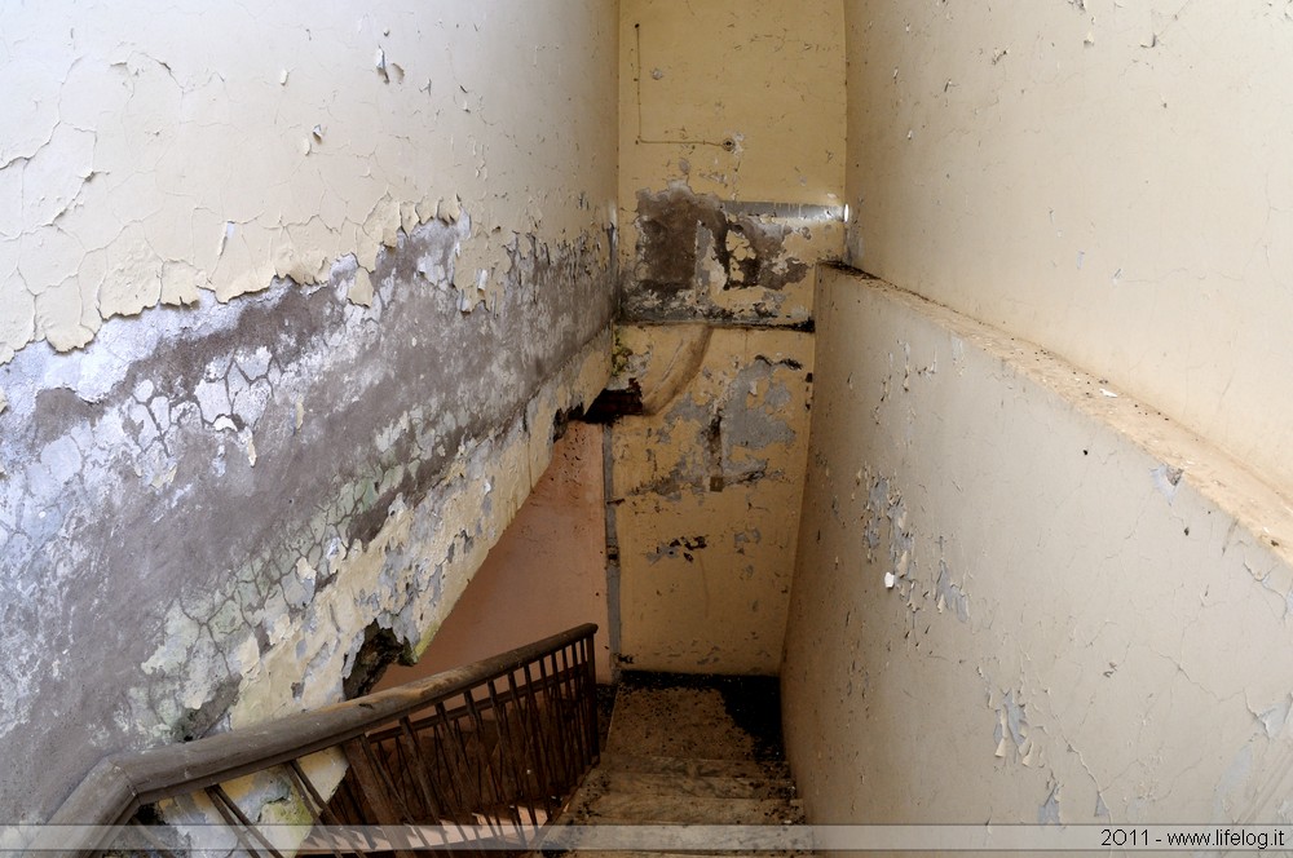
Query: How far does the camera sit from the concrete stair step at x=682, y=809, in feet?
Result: 13 ft
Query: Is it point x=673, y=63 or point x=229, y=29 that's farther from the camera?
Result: point x=673, y=63
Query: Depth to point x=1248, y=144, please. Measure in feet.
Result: 6 ft
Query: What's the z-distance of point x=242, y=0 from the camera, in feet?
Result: 6 ft
